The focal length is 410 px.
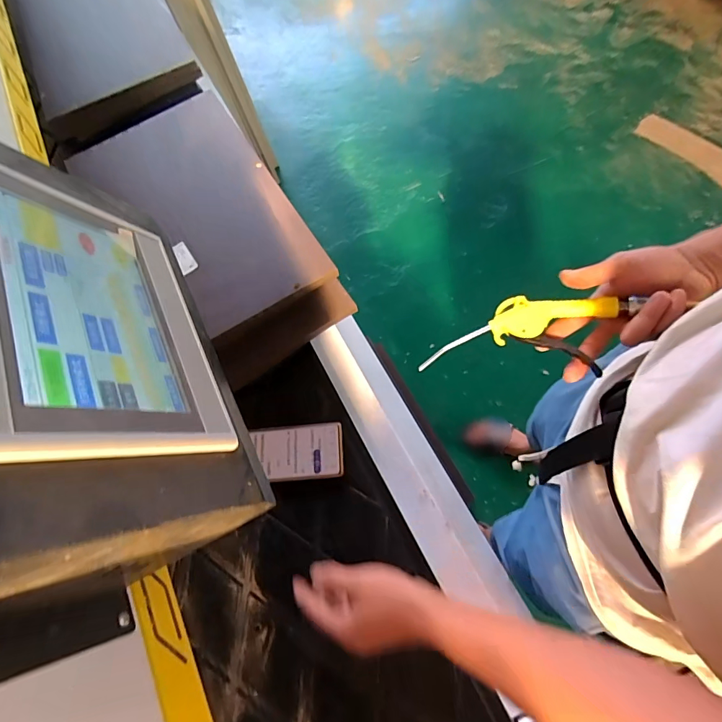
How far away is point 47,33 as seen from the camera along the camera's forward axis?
972 millimetres

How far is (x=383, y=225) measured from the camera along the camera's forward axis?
5.925ft

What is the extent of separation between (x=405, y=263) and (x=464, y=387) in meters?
0.588

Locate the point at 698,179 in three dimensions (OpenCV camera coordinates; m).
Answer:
(1.447, -0.777, 1.761)

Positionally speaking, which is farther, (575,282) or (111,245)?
(575,282)

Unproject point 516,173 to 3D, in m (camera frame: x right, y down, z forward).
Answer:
(0.699, -0.841, 1.843)

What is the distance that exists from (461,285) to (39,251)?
5.088ft

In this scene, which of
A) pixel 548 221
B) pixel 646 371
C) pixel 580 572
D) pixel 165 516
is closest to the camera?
pixel 165 516

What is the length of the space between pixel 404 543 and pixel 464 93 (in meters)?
2.258

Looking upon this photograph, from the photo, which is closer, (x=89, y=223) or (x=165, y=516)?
(x=165, y=516)

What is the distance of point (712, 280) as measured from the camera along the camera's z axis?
1.390 feet

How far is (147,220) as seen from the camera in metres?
0.359

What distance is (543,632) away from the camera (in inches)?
14.34

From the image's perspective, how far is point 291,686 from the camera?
0.494 m

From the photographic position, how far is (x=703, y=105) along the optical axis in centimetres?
191.7

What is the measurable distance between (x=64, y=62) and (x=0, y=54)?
605mm

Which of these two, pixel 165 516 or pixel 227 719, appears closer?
pixel 165 516

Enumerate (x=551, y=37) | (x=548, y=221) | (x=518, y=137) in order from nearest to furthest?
(x=548, y=221) < (x=518, y=137) < (x=551, y=37)

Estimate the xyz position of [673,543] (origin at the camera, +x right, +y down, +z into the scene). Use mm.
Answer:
(231, 135, 304)

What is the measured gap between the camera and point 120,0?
95.5cm

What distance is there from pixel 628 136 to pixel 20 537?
2.398 metres

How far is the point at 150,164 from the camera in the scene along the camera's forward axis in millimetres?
728

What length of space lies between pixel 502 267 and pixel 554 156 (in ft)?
2.077
